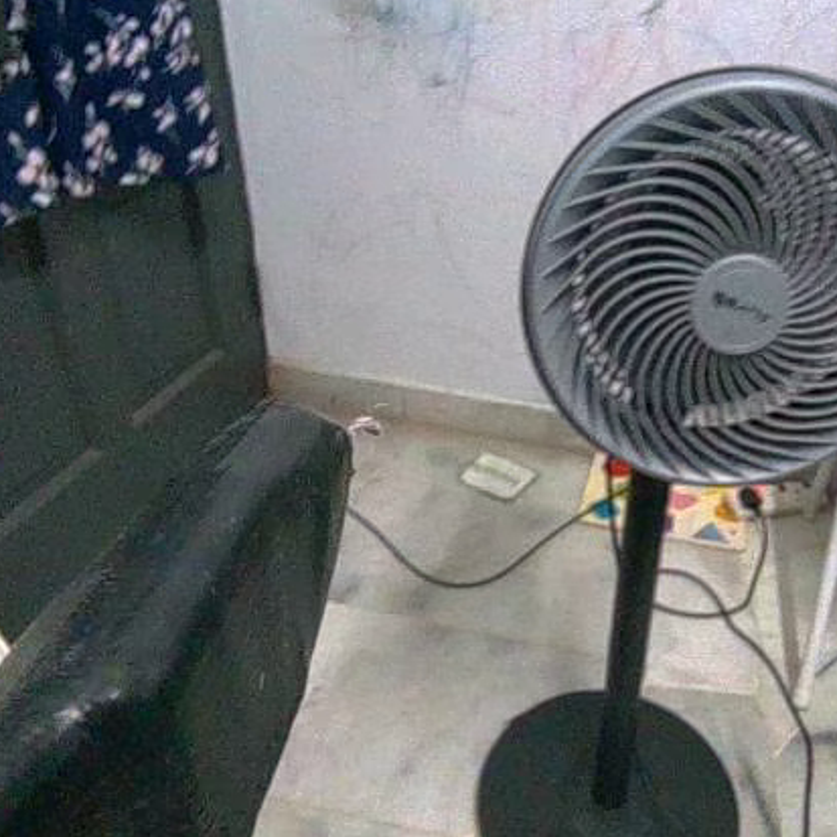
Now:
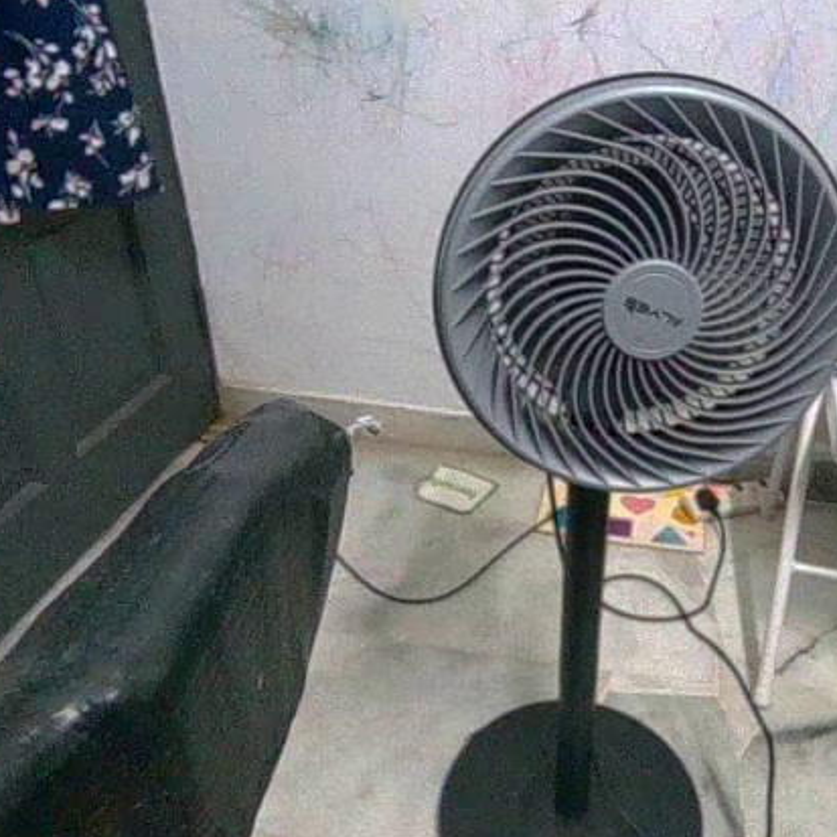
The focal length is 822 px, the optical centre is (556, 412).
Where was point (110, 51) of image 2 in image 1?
[186, 29]
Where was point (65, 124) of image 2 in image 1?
[141, 100]
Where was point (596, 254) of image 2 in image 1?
[684, 246]
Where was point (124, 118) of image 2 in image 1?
[196, 95]
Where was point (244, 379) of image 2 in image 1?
[293, 358]
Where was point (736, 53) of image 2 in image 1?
[806, 49]
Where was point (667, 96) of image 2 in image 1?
[767, 91]
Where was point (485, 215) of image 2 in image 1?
[578, 204]
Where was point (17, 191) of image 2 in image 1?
[92, 164]
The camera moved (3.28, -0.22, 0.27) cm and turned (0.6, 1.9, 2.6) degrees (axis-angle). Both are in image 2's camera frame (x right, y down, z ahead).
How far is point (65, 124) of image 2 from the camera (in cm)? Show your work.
In image 1: (141, 100)
Lens distortion: small
Corrected for the turn = (141, 100) rotated by (-0.6, -1.9, -2.6) degrees = (94, 124)
Disparity in x = 94 − 65 = 29 px
Pixels from centre = 94 − 556 = -462 px
Depth = (focal length × move right − pixels from centre × move ahead) ÷ disparity = (822 × 3.28 − (-462) × 0.27) ÷ 29 = (2696.16 − (-124.74)) ÷ 29 = 2820.9 ÷ 29 = 97.3 cm
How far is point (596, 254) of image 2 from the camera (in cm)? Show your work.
In image 1: (684, 246)
Lens distortion: small
Corrected for the turn = (684, 246) rotated by (-0.6, -1.9, -2.6) degrees = (649, 251)
Disparity in x = 649 − 596 = 53 px
Pixels from centre = 649 − 556 = 93 px
Depth = (focal length × move right − pixels from centre × move ahead) ÷ disparity = (822 × 3.28 − 93 × 0.27) ÷ 53 = (2696.16 − 25.11) ÷ 53 = 2671.05 ÷ 53 = 50.4 cm
